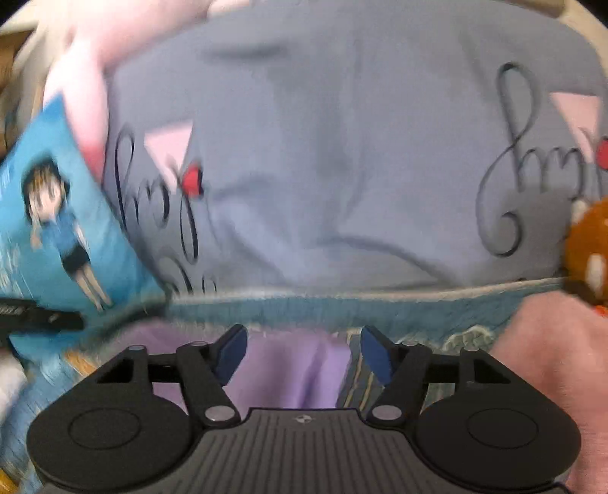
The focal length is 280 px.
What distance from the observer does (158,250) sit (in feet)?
1.421

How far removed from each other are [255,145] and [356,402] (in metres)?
0.311

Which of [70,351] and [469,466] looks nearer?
[469,466]

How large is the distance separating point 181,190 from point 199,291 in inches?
6.27

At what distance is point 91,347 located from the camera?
15.09 inches

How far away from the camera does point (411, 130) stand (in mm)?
269

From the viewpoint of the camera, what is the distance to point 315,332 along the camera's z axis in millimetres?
335

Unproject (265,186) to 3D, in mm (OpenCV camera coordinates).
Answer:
(-49, -96, 339)

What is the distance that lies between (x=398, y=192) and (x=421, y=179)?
0.031 meters

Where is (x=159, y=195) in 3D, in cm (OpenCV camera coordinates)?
(-23.5, -11.0, 39.9)

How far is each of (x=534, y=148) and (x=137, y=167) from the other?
0.581 metres

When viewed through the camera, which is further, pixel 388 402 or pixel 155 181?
pixel 155 181

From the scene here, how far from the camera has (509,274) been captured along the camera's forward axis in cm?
28.9

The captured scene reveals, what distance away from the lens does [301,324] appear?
13.68 inches

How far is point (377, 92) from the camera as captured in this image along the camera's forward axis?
26.2 centimetres

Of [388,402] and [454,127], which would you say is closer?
[388,402]

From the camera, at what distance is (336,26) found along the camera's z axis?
24.0cm
